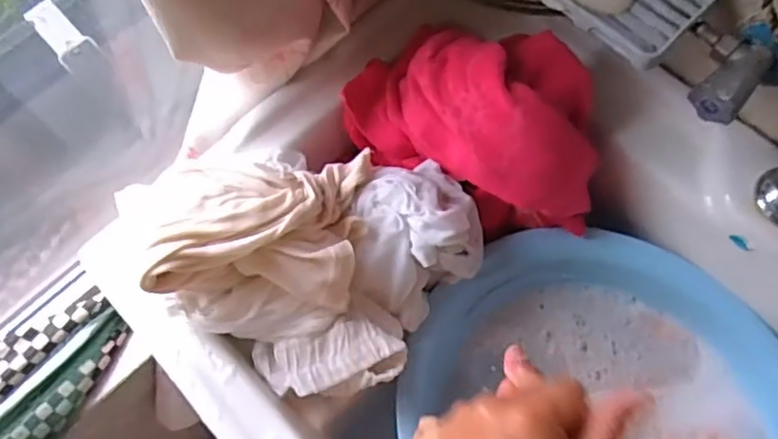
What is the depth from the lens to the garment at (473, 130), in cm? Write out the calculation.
Edges: (343, 124), (589, 124)
Physical span across the view ≈ 22.2 cm
Span in pixels = 589 - 343 = 246 px
Focal length ≈ 630 px
Distance = focal length · physical span / span in pixels = 630 · 22.2 / 246 = 56.9 cm
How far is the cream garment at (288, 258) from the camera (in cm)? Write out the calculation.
Edges: (144, 196), (399, 372)
Physical span across the view ≈ 24.7 cm
Span in pixels = √((399 - 144)² + (372 - 196)²) = 310 px
Distance = focal length · physical span / span in pixels = 630 · 24.7 / 310 = 50.2 cm
